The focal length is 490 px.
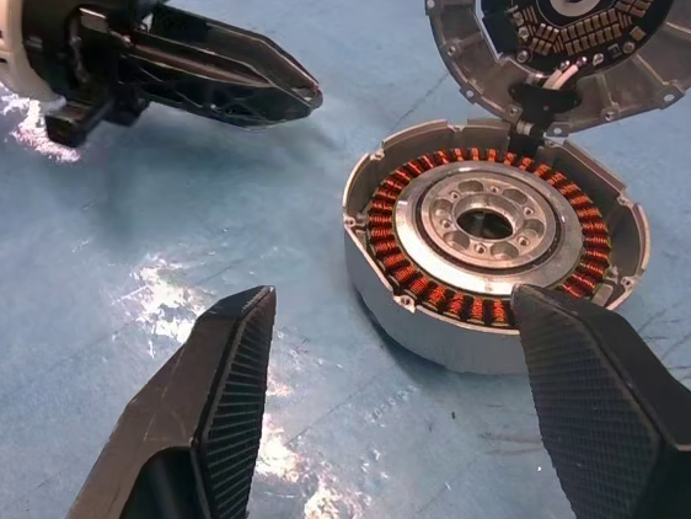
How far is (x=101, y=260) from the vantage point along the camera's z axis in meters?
0.19

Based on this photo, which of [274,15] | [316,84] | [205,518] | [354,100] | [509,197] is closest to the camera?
[205,518]

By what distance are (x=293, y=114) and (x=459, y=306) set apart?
11.2 centimetres

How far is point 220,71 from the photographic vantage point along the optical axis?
189 mm

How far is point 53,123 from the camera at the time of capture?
0.17 metres

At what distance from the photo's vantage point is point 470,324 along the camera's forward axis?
14.3cm

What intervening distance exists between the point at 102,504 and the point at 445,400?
0.12 meters

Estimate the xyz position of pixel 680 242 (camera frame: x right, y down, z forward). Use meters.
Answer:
(0.138, -0.007, 0.199)

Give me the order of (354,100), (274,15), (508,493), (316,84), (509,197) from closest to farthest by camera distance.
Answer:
(508,493)
(509,197)
(316,84)
(354,100)
(274,15)

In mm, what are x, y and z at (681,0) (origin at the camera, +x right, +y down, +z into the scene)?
(101, -77, 143)

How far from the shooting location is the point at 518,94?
178 mm

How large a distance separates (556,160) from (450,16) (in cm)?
6.6

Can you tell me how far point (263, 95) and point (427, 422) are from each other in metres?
0.14

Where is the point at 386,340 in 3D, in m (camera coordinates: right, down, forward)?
(0.014, 0.028, 0.171)

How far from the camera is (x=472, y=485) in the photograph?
0.14 meters

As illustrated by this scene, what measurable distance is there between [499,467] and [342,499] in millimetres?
47

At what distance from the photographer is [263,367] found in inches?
3.76

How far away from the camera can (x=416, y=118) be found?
249mm

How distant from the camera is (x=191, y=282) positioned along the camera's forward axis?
0.611 feet

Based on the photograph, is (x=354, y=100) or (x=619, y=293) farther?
(x=354, y=100)

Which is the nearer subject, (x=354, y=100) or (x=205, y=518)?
(x=205, y=518)

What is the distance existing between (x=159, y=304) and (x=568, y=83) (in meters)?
0.17

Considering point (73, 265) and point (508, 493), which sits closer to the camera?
point (508, 493)
